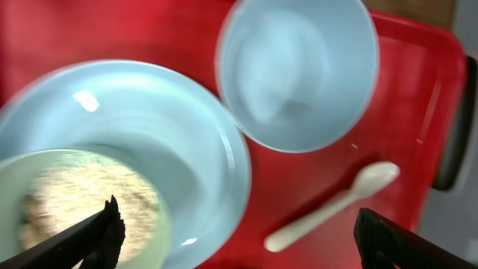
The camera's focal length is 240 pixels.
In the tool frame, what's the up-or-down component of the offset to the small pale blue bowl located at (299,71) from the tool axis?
up: 29 mm
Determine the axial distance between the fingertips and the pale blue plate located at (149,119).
110 mm
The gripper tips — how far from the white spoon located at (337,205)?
196 mm
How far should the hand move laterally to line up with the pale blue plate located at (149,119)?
left: 72 mm
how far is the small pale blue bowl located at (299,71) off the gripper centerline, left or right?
right: 54 mm
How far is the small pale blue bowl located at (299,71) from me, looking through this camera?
215 mm
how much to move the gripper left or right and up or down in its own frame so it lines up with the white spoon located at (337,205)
right: 104 mm, down: 107 mm
